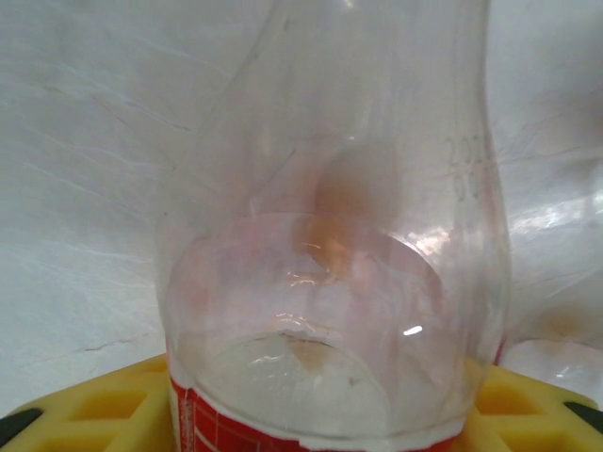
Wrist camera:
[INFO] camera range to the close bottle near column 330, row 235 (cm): 11.5
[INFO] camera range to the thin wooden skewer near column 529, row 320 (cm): Not found
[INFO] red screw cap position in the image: Red screw cap not found
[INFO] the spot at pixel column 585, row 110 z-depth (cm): 10.1
